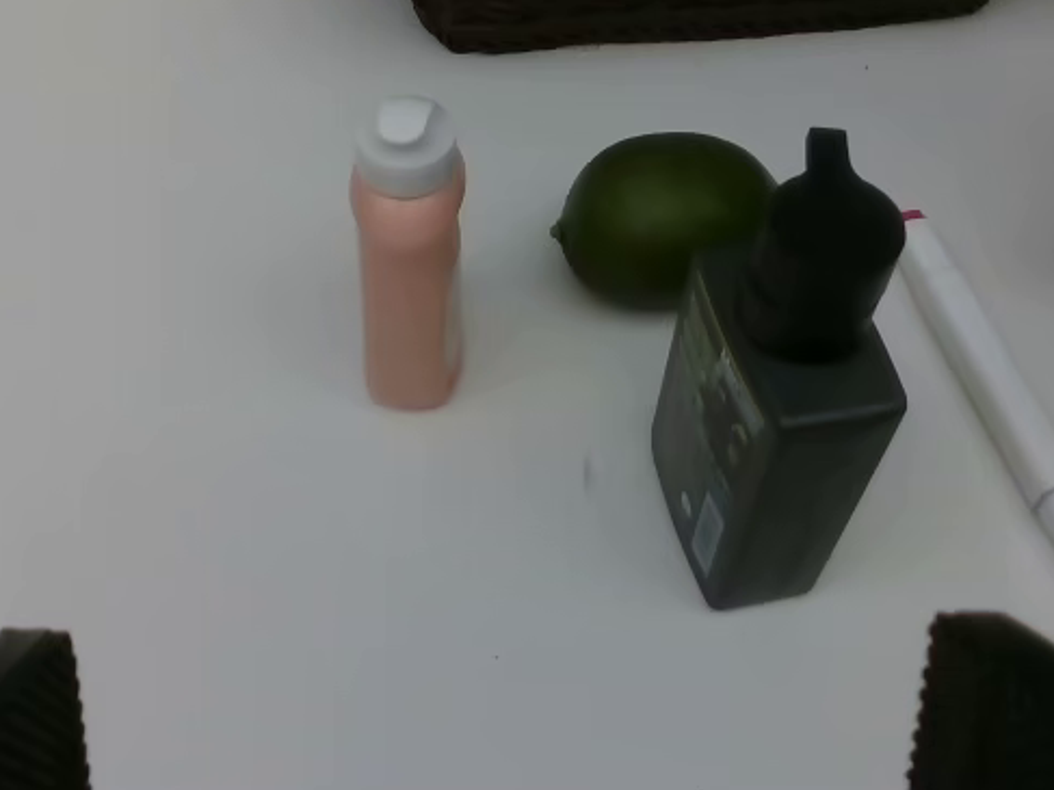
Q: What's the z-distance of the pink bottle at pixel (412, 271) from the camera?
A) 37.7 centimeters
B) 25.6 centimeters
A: A) 37.7 centimeters
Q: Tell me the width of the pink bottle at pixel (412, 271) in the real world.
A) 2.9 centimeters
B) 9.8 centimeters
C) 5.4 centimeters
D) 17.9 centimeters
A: A) 2.9 centimeters
